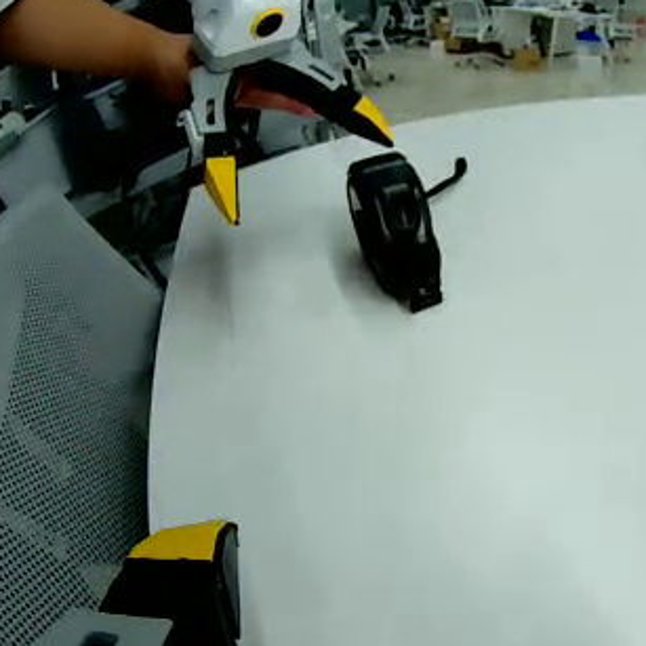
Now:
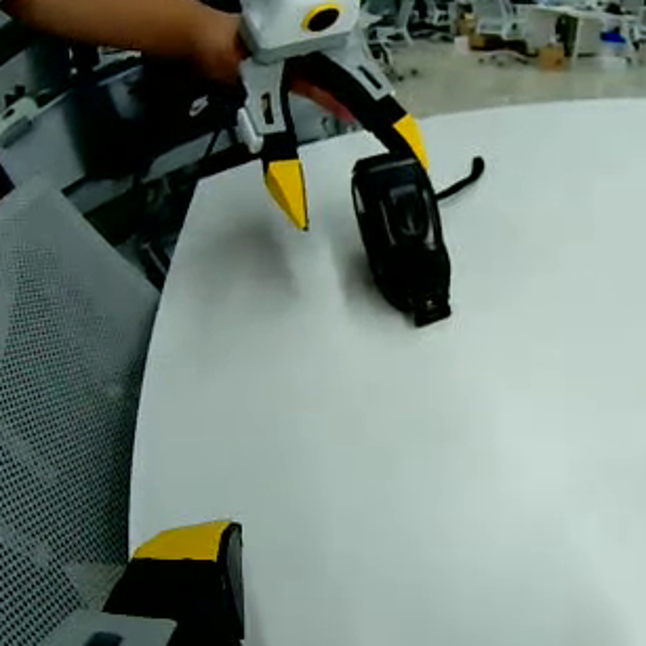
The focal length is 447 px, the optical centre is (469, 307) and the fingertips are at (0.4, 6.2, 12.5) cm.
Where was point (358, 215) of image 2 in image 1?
[353, 212]
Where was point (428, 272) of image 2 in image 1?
[420, 263]
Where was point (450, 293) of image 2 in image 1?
[441, 282]
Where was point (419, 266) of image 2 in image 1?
[412, 258]
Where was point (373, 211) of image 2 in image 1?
[369, 208]
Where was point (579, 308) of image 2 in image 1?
[561, 292]
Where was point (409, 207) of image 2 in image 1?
[402, 204]
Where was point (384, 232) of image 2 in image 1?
[379, 227]
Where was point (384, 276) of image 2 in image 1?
[379, 267]
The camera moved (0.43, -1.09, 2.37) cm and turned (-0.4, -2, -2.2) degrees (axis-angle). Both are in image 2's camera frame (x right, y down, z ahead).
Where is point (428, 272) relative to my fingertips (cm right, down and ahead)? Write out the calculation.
Match in image 1: (420, 263)
Lens distortion: small
Corrected for the turn = (420, 263) rotated by (0.4, 2, 2.2) degrees = (437, 258)
Parallax in y = 258 - 272 = -14 px
Pixels from centre = 258 - 307 = -49 px
Depth = (focal length * move down - pixels from centre * move ahead) / parallax = (447 * (-1.09) - (-49) * 2.37) / (-14) = (-487.23 - (-116.13)) / (-14) = -371.1 / (-14) = 26.5 cm
Right of the camera = (x - centre x) * depth / focal length = (428 - 469) * 26.5 / 447 = -2.4 cm
Down from the camera = (y - centre y) * depth / focal length = (272 - 307) * 26.5 / 447 = -2.1 cm
From the fingertips = (right, down, depth) - fingertips = (-2.4, -2.1, 26.5) - (0.4, 6.2, 12.5) = (-2.8, -8.3, 14.0) cm
Between the fingers? no
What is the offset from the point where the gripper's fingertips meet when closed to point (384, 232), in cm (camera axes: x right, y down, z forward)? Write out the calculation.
Match in image 1: (379, 227)
Lens distortion: small
Corrected for the turn = (379, 227) rotated by (0.4, 2, 2.2) degrees = (398, 221)
Parallax in x = 398 - 384 = 14 px
Pixels from centre = 398 - 469 = -71 px
Depth = (focal length * move right - pixels from centre * move ahead) / parallax = (447 * 0.43 - (-71) * 2.37) / 14 = (192.21 - (-168.27)) / 14 = 360.48 / 14 = 25.7 cm
Right of the camera: about -5.1 cm
Down from the camera: about -4.4 cm
From the fingertips = (right, down, depth) - fingertips = (-5.1, -4.4, 25.7) - (0.4, 6.2, 12.5) = (-5.5, -10.6, 13.2) cm
Between the fingers? no
